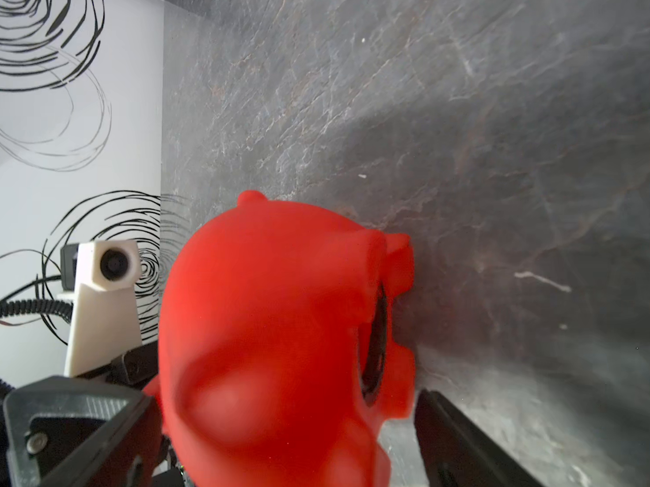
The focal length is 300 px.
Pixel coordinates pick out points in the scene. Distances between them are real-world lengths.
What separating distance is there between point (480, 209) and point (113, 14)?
72.9cm

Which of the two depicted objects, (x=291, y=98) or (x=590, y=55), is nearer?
(x=590, y=55)

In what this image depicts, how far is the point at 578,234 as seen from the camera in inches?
4.20

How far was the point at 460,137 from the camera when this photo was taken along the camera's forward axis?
13.3cm

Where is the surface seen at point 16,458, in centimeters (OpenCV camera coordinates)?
(-13.7, 9.0, 11.6)

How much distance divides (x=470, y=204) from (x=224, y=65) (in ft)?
0.991

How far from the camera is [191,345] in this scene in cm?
8.9

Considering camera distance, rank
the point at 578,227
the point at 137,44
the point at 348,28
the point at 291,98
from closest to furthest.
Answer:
the point at 578,227 < the point at 348,28 < the point at 291,98 < the point at 137,44

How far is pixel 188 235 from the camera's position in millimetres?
401

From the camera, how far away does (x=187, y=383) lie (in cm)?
8.7

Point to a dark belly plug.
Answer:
(374,341)

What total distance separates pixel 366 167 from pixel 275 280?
0.328 ft

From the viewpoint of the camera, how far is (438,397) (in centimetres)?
9.5

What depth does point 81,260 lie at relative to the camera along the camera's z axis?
0.562ft

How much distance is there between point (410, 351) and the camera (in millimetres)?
146

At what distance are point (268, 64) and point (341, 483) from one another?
0.265 metres

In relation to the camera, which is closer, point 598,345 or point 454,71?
point 598,345

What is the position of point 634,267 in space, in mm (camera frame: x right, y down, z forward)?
(88, 6, 98)
